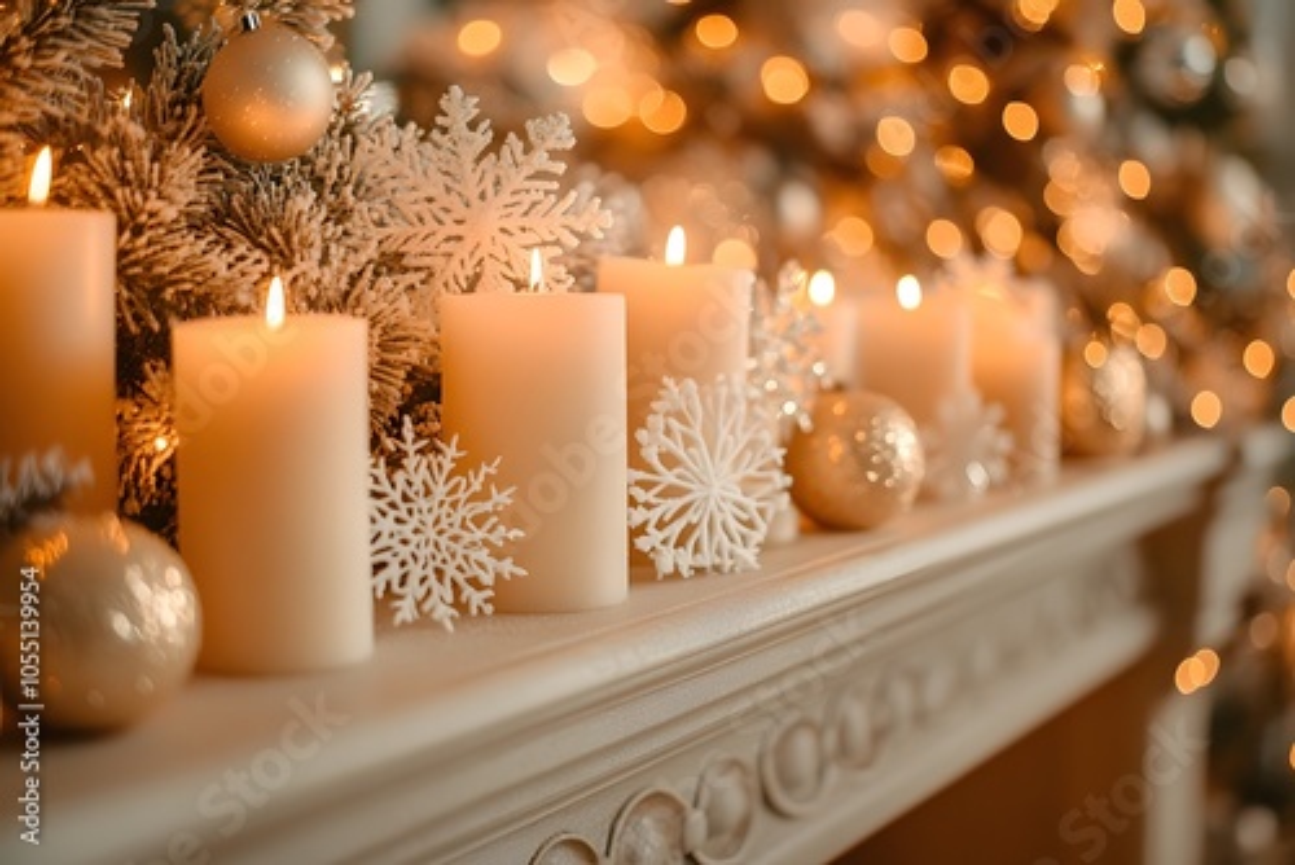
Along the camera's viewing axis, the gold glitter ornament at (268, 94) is 98 centimeters out.
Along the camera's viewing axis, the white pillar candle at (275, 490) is 92 centimeters out.
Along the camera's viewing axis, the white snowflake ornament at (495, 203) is 110 centimeters out.
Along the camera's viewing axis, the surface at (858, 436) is 124 centimeters out.
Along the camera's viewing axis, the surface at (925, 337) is 141 centimeters out.
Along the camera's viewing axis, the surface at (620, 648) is 99 centimeters out.
